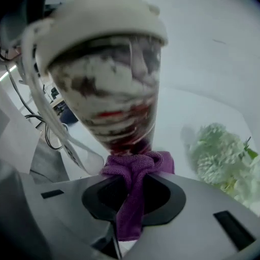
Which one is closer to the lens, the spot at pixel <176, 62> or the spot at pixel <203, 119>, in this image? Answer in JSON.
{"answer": "spot at pixel <203, 119>"}
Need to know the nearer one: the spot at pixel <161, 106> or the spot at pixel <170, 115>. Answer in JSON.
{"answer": "spot at pixel <170, 115>"}
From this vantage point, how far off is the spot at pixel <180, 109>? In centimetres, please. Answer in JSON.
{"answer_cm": 27.1}
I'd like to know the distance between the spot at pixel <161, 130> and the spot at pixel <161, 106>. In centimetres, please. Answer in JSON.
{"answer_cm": 13.5}
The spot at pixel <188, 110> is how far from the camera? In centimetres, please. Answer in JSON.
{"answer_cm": 26.1}
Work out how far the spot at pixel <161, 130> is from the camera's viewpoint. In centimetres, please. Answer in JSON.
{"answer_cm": 23.0}
